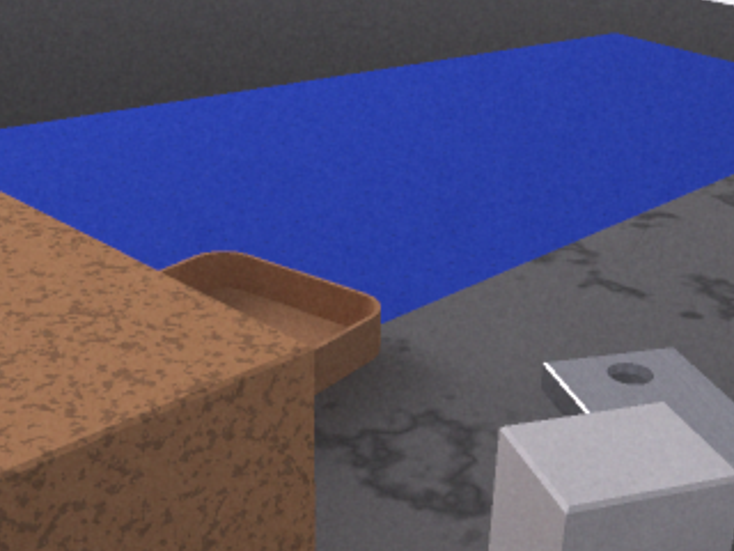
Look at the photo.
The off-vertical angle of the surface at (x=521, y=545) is 0 degrees.
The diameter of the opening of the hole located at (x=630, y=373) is 0.014 meters.
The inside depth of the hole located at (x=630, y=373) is 0.004 meters.
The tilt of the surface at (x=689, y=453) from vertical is 90 degrees.
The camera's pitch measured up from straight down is 66 degrees.
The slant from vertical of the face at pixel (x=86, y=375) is 90 degrees.
